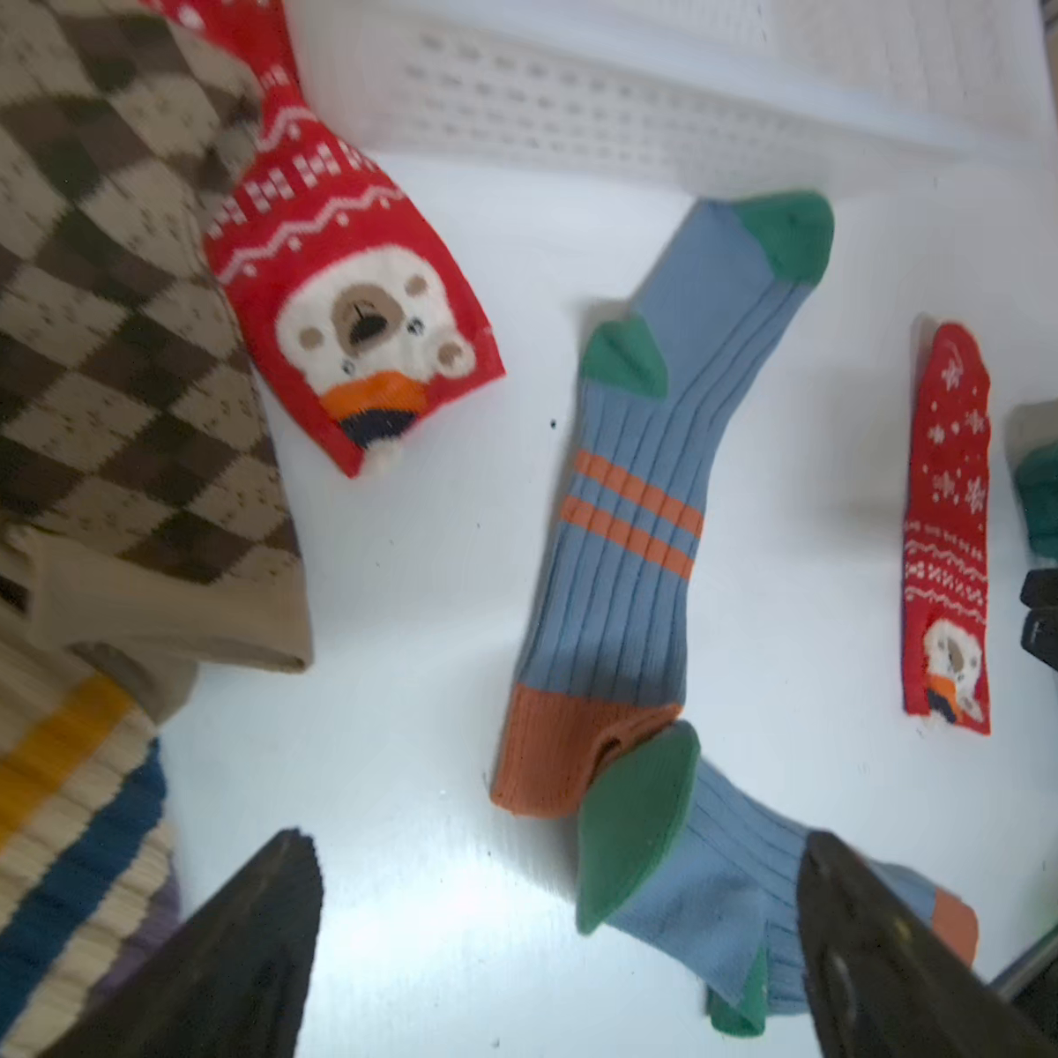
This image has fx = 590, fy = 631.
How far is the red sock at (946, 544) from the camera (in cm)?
34.2
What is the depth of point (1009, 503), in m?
0.421
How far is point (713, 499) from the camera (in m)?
0.286
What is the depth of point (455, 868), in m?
0.205
